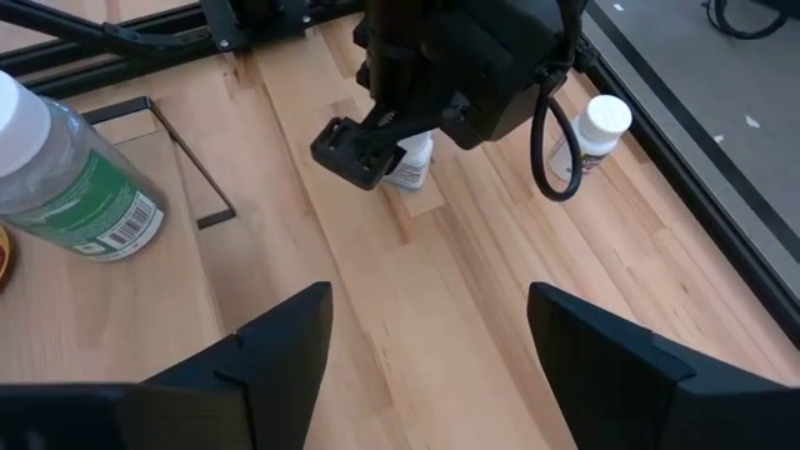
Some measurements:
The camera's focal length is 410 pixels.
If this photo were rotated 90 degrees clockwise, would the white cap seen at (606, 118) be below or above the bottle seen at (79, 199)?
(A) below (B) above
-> A
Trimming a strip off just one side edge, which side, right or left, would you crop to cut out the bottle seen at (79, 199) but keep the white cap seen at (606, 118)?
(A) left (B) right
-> A
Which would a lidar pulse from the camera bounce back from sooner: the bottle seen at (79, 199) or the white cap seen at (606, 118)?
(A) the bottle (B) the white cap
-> A
